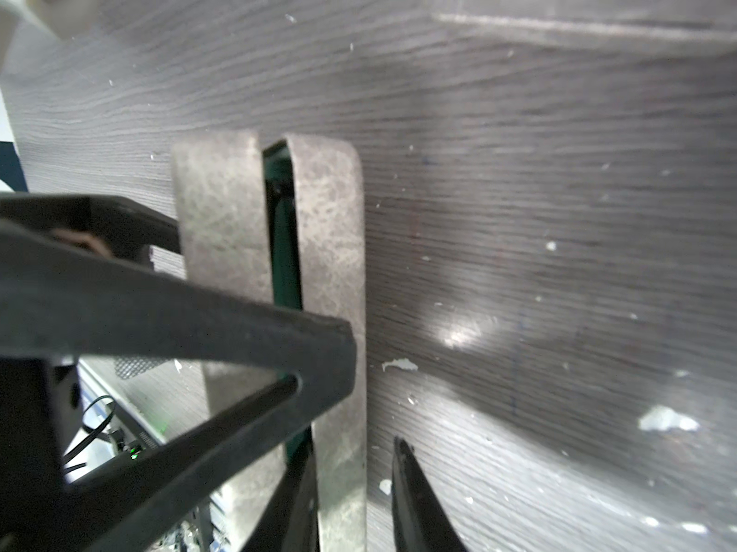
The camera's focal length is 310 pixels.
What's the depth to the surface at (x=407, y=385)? About 12 centimeters.
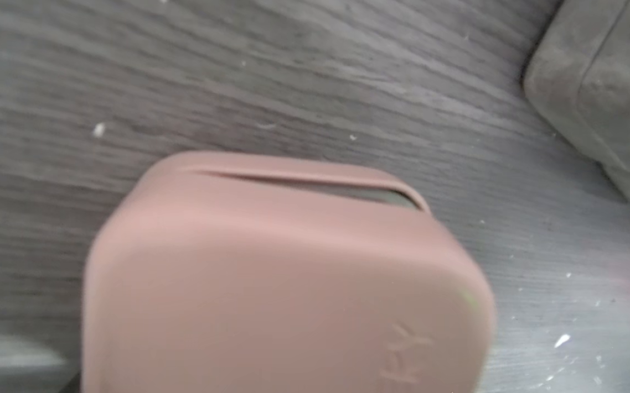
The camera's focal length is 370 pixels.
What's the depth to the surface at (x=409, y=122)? About 11 centimeters.
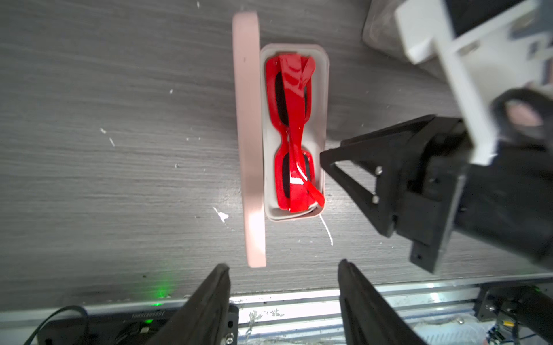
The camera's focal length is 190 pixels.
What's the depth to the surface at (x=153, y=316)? About 21 centimeters.
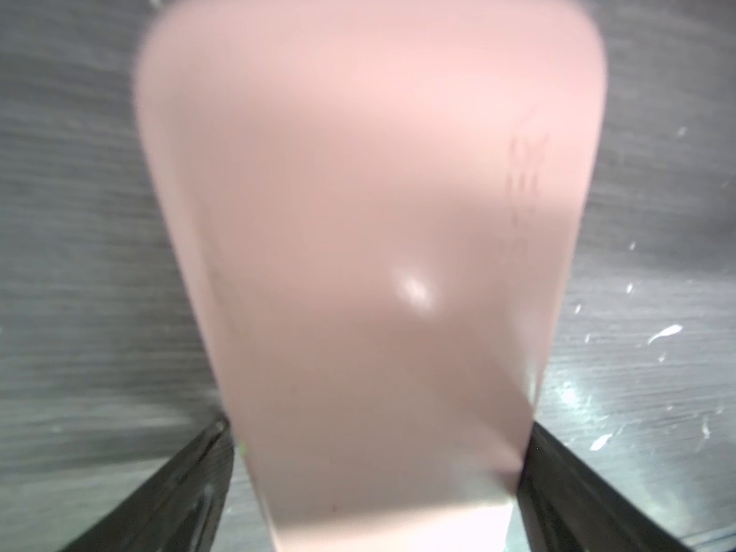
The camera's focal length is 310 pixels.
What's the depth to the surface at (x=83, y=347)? About 7 centimeters.
